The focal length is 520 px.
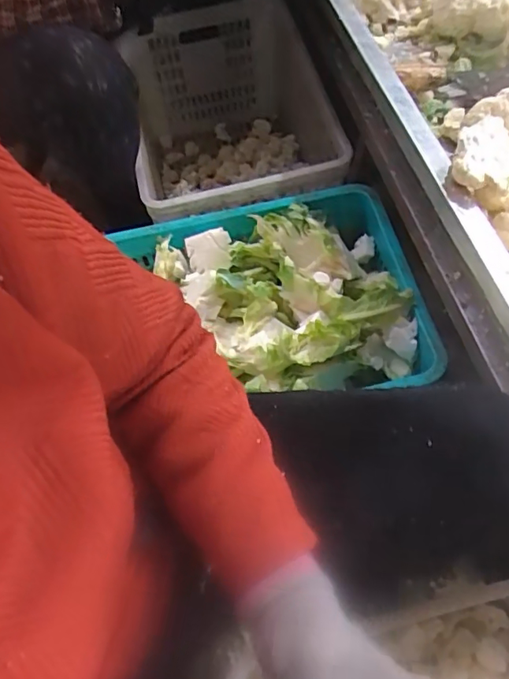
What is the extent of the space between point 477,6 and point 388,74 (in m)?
0.191

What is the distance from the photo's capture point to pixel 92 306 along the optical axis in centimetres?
27.6

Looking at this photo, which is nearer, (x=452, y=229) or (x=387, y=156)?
(x=452, y=229)

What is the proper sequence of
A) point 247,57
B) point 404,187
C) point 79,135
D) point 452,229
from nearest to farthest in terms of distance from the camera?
point 452,229
point 404,187
point 79,135
point 247,57

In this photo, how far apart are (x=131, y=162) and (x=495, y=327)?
0.617 metres

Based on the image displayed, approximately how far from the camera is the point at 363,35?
70.6 centimetres

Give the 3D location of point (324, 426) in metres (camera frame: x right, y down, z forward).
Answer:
(0.058, 0.073, 0.428)

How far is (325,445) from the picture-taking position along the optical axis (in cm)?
42.1

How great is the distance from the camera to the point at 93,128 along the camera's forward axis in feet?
2.522

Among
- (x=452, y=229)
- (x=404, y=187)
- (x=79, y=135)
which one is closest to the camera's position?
(x=452, y=229)

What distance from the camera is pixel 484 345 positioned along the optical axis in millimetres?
546

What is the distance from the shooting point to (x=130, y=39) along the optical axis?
1.079 metres

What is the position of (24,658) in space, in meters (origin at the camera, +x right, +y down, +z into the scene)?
(-0.091, 0.127, 0.202)

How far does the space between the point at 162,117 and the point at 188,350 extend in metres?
1.008

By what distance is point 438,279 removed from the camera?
604mm

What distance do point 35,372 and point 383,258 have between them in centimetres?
65.6

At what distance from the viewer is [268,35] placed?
1.115 meters

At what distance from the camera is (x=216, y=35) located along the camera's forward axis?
1144 mm

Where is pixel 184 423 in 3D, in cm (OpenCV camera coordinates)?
(-4.7, 5.7, 35.0)

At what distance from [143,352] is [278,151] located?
909 millimetres

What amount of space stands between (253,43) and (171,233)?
0.567 meters

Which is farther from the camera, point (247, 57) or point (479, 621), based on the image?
point (247, 57)

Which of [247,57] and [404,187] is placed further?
[247,57]
